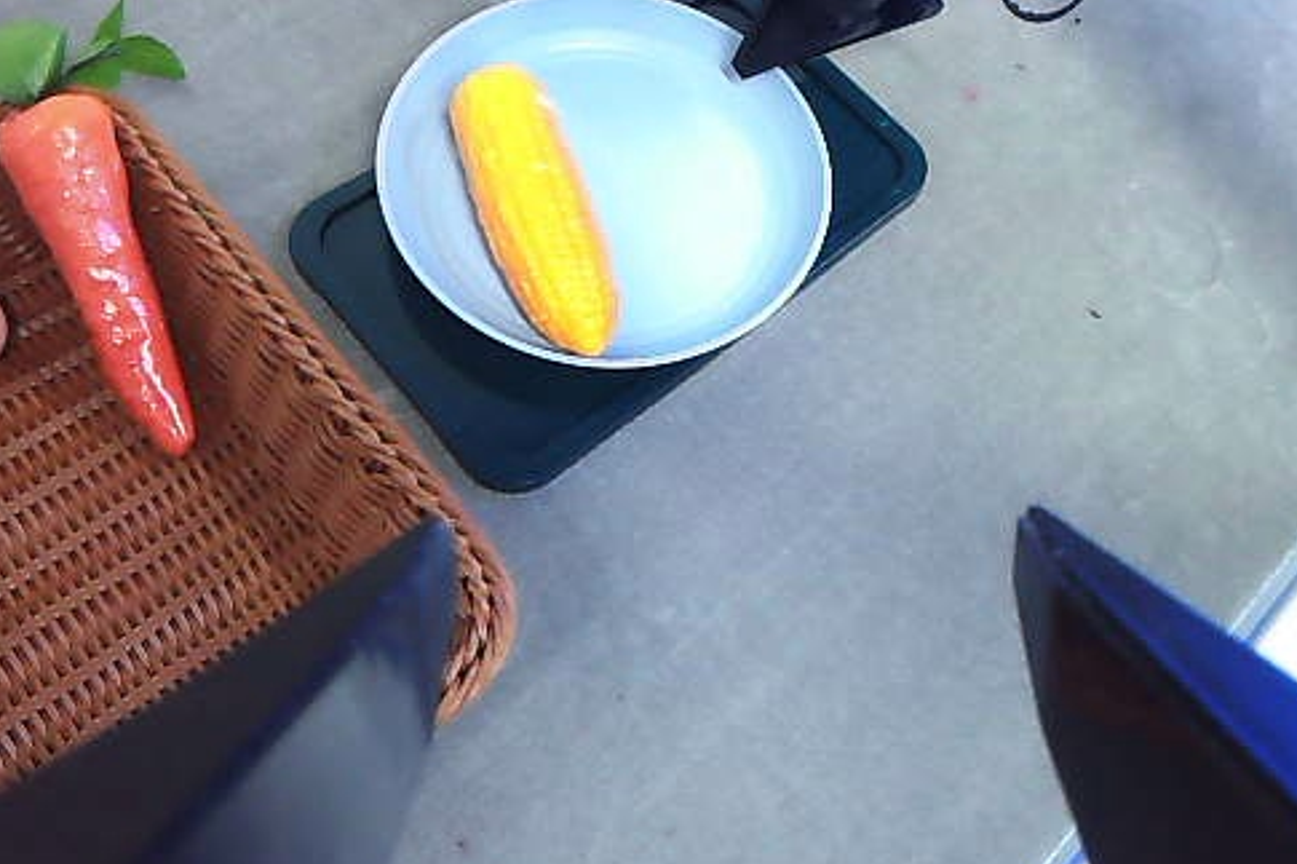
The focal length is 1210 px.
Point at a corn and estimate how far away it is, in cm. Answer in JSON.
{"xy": [536, 209], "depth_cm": 51.7}
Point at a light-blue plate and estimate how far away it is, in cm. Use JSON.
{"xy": [720, 185], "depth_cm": 58.3}
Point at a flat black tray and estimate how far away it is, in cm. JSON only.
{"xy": [466, 418], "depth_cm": 50.0}
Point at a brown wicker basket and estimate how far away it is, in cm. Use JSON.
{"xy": [108, 549], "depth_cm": 44.4}
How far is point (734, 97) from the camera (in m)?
0.602
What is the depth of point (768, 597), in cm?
48.6
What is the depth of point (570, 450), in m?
0.498
